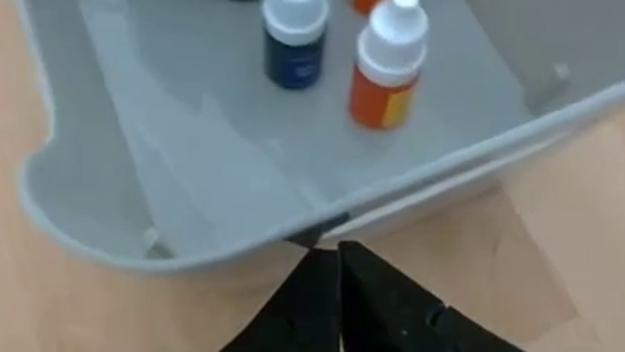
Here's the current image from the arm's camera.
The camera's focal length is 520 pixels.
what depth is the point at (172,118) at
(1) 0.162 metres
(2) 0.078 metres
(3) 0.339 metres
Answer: (1) 0.162 metres
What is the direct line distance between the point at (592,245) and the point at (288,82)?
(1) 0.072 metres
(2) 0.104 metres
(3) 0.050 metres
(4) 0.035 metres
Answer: (2) 0.104 metres
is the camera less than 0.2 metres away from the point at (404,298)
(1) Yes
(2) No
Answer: (1) Yes
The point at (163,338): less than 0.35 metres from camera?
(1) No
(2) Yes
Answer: (2) Yes
